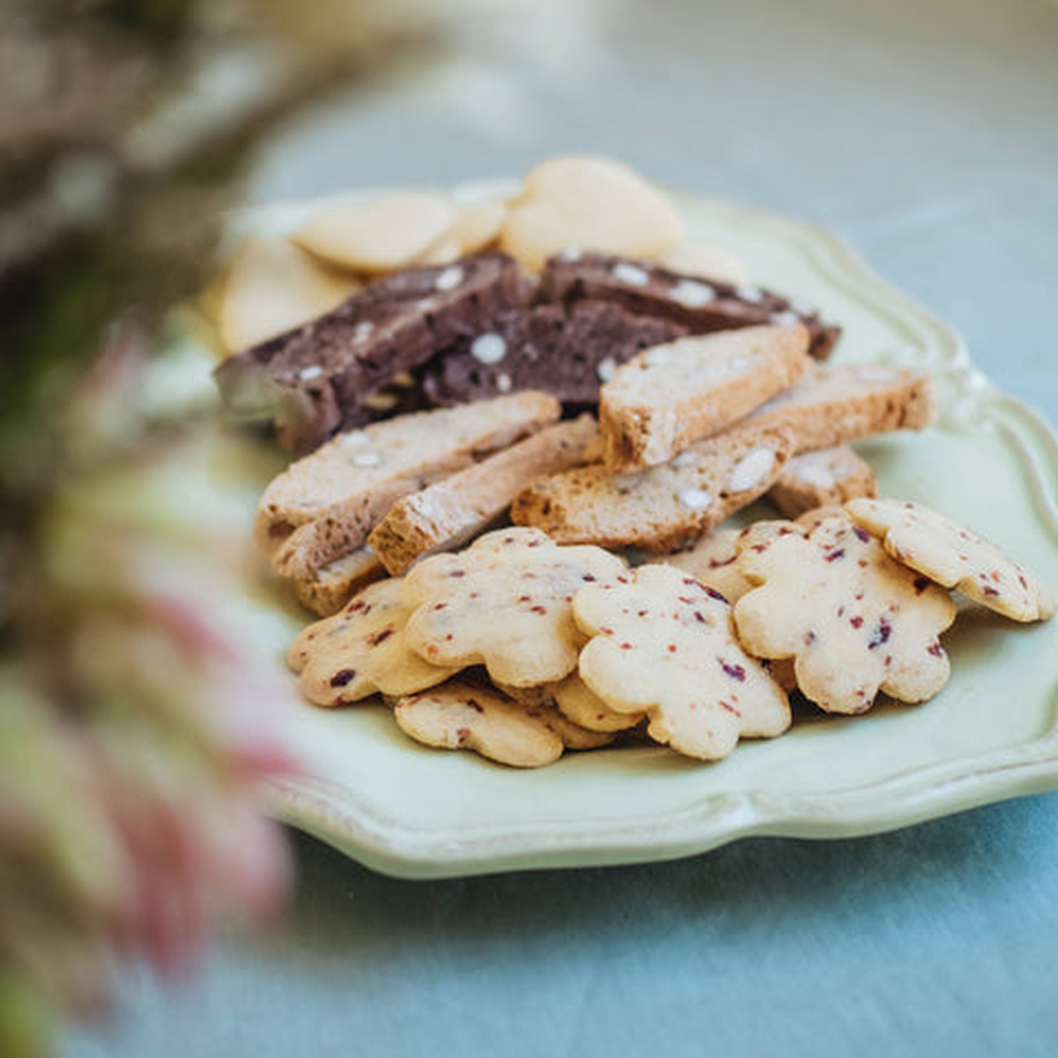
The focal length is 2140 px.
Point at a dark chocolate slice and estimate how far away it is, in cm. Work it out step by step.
Pixel: (364, 347)
Edge pixels: (232, 415), (516, 267)
Span in pixels = sqrt((516 - 232)^2 + (415 - 267)^2) = 320 px
Real span ≈ 8.6 cm
Depth = focal length * real span / span in pixels = 2140 * 8.6 / 320 = 57.5 cm
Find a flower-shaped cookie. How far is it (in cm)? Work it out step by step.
Pixel: (845, 616)
Edge pixels: (739, 556), (946, 677)
Span in pixels = sqrt((946 - 739)^2 + (677 - 556)^2) = 240 px
Real span ≈ 5.2 cm
Depth = focal length * real span / span in pixels = 2140 * 5.2 / 240 = 46.4 cm
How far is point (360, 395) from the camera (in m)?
0.569
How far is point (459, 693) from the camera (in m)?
0.459
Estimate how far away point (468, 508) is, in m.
0.516
